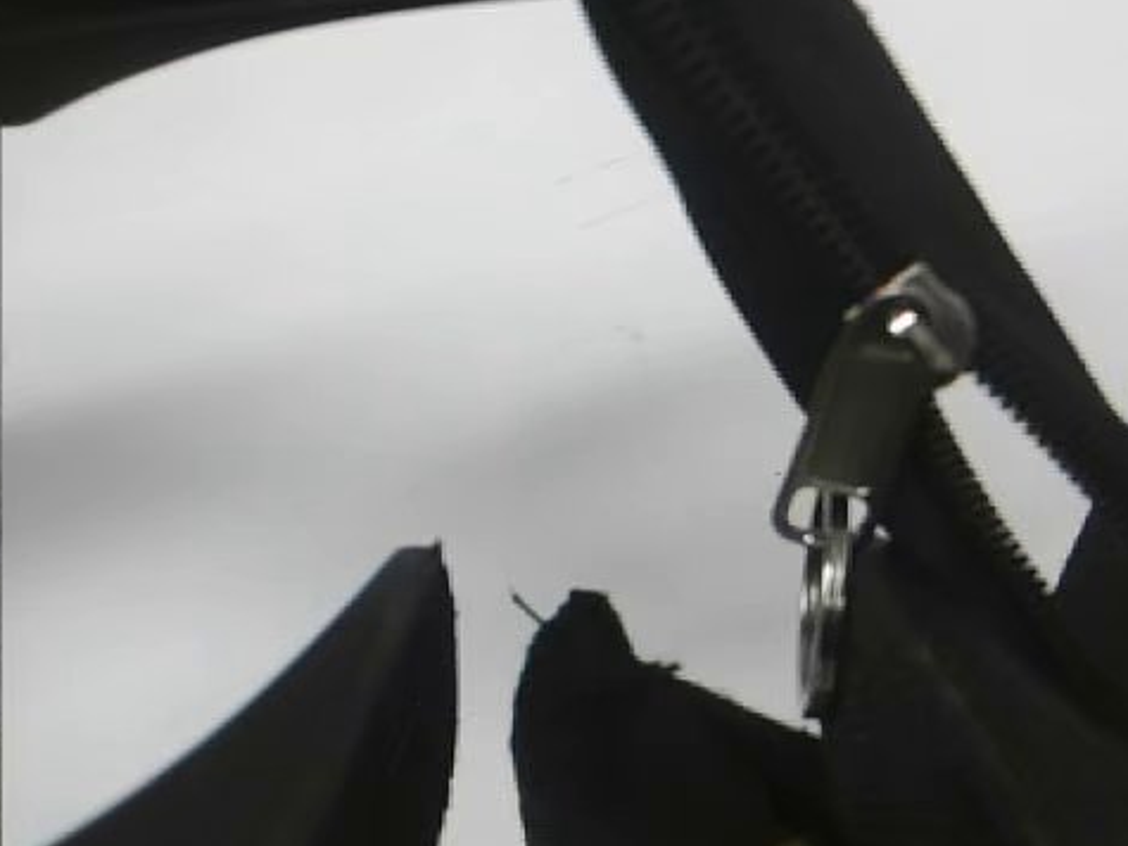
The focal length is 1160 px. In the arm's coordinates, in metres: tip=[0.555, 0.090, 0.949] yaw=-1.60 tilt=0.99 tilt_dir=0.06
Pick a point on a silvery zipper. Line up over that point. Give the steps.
Silvery zipper: pixel (863, 395)
Going straight down, the gripper lands at: (642, 641)
Error right in the picture ~ 0.022 m
Error up in the picture ~ 0.009 m
Picture right, in the arm's axes = (cos(yaw), sin(yaw)) = (cos(-1.60), sin(-1.60)) = (-0.029, -1.000)
Picture up, in the arm's axes = (-sin(yaw), cos(yaw)) = (1.000, -0.029)
Move = error right * picture right + error up * picture up = 0.022 * (-0.029, -1.000) + 0.009 * (1.000, -0.029) = (0.008, -0.022) m
Target = tip + move = (0.555, 0.090) + (0.008, -0.022) = (0.563, 0.068) m
Length of the move = sqrt(0.008**2 + (-0.022)**2) = 0.023 m
Already lined up (within 0.02 m)? 0.023 >= 0.02, so no
